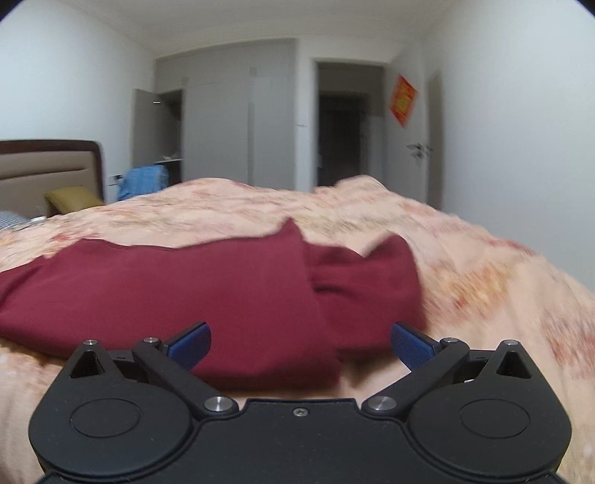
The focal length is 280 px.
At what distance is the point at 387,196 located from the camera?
3.244 feet

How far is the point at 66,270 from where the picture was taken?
0.885ft

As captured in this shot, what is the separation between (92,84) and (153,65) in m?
1.20

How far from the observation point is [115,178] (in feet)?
7.61

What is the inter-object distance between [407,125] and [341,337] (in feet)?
8.55

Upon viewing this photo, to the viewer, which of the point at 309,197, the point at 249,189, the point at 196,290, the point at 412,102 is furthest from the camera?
the point at 412,102

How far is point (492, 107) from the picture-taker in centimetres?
145.0

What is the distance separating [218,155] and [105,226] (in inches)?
98.70

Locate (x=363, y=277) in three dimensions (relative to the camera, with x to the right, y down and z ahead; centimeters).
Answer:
(5.6, 1.9, 24.6)

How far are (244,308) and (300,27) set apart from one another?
344.3cm

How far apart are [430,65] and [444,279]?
10.006ft

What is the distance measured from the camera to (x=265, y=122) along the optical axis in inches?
108.79

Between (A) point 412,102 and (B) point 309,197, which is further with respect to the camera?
(A) point 412,102

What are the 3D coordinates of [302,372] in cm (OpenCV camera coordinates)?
(0.1, 7.1, 16.3)

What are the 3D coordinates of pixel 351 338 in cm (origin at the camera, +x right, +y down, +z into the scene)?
(3.6, 5.8, 18.9)

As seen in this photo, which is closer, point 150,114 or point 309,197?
point 309,197

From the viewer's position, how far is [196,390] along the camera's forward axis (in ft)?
0.20

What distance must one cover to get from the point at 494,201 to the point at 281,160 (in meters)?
2.13

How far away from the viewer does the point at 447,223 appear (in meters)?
0.54

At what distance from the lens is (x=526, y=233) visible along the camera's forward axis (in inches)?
52.29

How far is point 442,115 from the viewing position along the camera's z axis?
2.20 m

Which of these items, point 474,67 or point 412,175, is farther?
point 412,175

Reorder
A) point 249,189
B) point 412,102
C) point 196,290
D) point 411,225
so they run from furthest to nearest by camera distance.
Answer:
1. point 412,102
2. point 249,189
3. point 411,225
4. point 196,290
